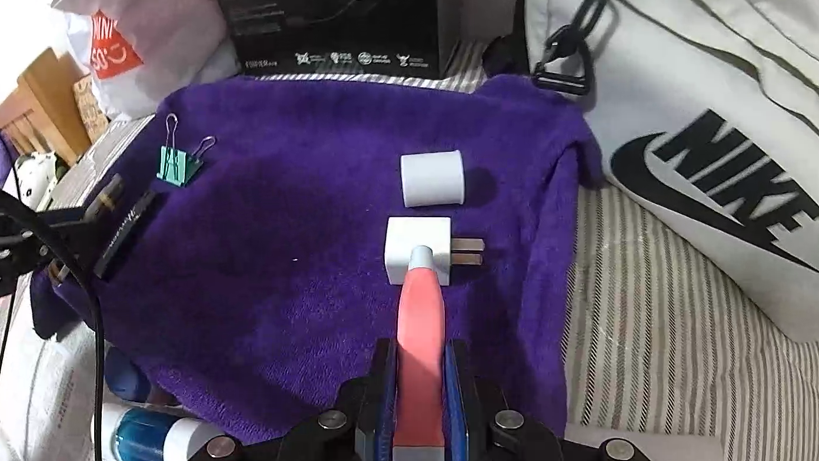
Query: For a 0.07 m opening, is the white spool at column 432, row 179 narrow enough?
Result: yep
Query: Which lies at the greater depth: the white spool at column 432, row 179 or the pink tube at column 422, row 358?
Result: the white spool
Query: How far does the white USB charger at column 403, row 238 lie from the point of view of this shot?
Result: 15.9 cm
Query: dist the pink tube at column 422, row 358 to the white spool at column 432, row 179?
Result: 9.8 cm
